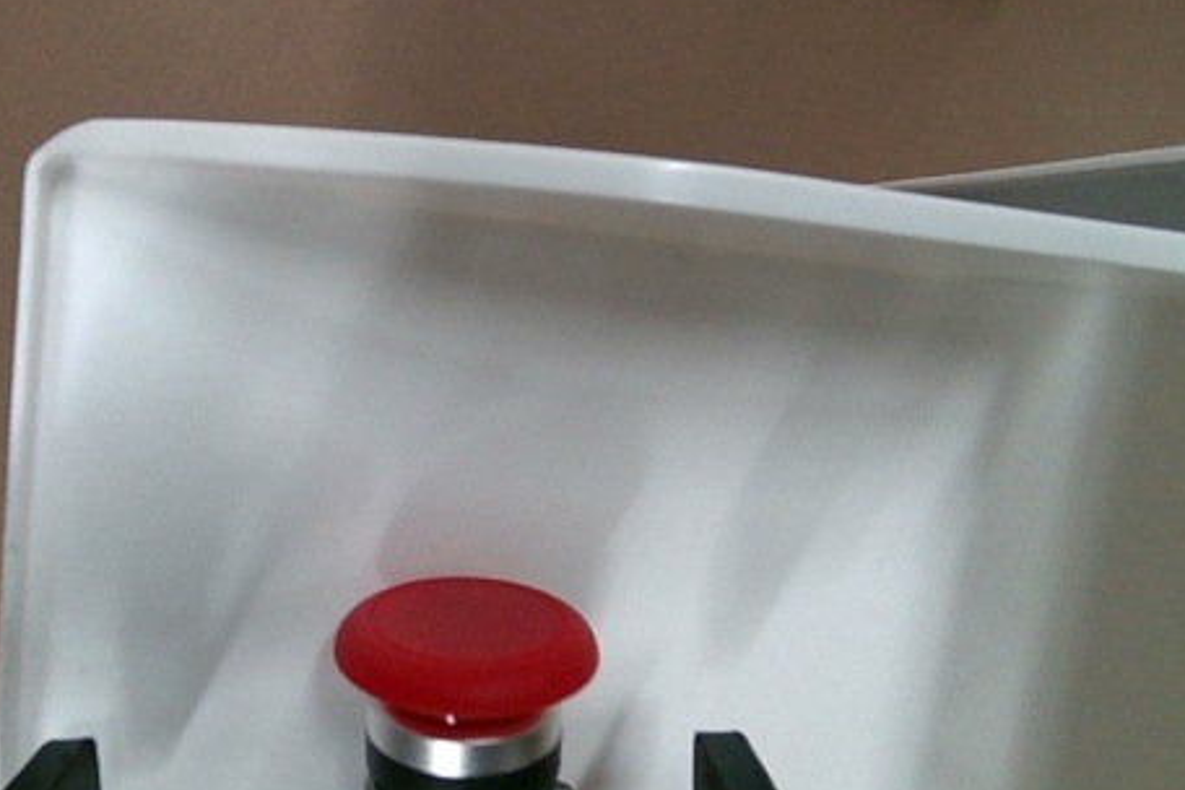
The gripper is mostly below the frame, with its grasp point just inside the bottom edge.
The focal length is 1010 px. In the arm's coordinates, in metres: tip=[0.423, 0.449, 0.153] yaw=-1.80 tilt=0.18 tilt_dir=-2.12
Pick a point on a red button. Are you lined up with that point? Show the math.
Red button: at (466, 656)
Where the gripper would land: (397, 752)
Offset right in the picture ≈ 0.009 m
Offset up in the picture ≈ 0.024 m
Picture right, in the arm's axes = (cos(yaw), sin(yaw)) = (cos(-1.80), sin(-1.80)) = (-0.227, -0.974)
Picture up, in the arm's axes = (-sin(yaw), cos(yaw)) = (0.974, -0.227)
Move = offset right * picture right + offset up * picture up = 0.009 * (-0.227, -0.974) + 0.024 * (0.974, -0.227) = (0.021, -0.014) m
Goal = tip + move = (0.423, 0.449) + (0.021, -0.014) = (0.444, 0.435) m
Distance to move = sqrt(0.021^2 + (-0.014)^2) = 0.025 m
Lined up (within 0.02 m)? 0.025 >= 0.02, so no
